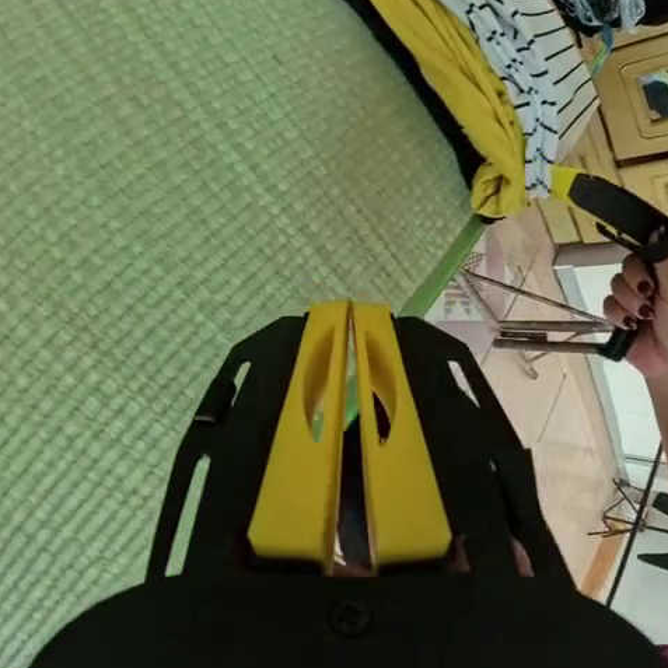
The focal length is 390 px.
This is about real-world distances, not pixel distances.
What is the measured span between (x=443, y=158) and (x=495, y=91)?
3.85 inches

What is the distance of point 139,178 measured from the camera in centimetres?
23.7

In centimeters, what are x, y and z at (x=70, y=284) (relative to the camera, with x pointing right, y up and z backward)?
(-16.7, 3.0, -21.5)

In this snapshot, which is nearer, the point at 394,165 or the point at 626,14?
the point at 394,165

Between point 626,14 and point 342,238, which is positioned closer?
point 342,238

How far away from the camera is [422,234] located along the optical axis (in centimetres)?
38.8

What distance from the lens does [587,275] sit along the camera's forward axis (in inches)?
90.47

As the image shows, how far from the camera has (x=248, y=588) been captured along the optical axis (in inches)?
2.05

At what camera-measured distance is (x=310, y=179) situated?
315mm

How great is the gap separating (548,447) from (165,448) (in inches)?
119.23

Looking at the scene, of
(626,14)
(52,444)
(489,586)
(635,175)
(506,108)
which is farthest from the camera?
(635,175)

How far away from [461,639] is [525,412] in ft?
8.72

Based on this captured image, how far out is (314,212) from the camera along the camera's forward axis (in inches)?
12.52

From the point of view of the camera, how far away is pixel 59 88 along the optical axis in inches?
7.76

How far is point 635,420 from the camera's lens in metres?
3.01

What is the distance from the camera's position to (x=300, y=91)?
0.31 meters

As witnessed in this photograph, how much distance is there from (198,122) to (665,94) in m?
2.16

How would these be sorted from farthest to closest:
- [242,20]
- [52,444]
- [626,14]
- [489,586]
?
[626,14] → [242,20] → [52,444] → [489,586]

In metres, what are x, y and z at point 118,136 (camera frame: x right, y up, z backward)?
(-0.150, 0.134, -0.227)

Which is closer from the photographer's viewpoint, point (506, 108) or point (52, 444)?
point (52, 444)

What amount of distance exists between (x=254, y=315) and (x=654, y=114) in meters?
2.18

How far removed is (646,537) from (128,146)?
4.79 meters

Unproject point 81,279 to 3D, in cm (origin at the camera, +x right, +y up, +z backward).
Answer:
(-16.1, 3.3, -21.9)
